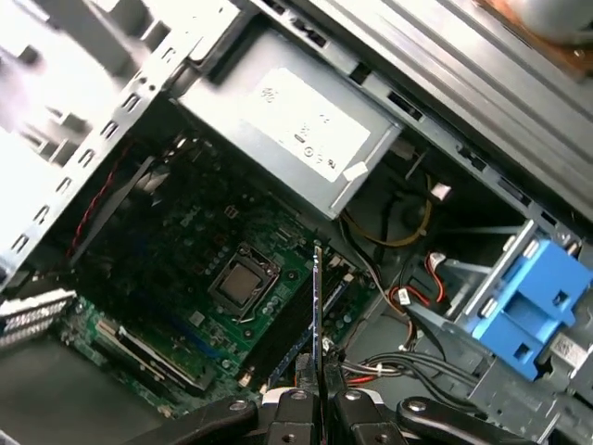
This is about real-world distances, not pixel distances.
- how far away is pixel [421, 362] from pixel [42, 408]
- approx. 0.316 m
- I need the actual distance from pixel [88, 175] to pixel [398, 416], not the on-screen one.
- approx. 0.214 m
- Give the 3D distance separating pixel [339, 336] and pixel [449, 71].
- approx. 0.314 m
- Check which of pixel [421, 362] and pixel [339, 336] is farther from the camera.
- pixel [339, 336]
- is pixel [88, 175] nearer to camera compared to pixel [277, 215]
Yes or no?
- yes
- Is pixel [398, 416] farther from the camera than pixel [42, 408]? Yes or no?
- no
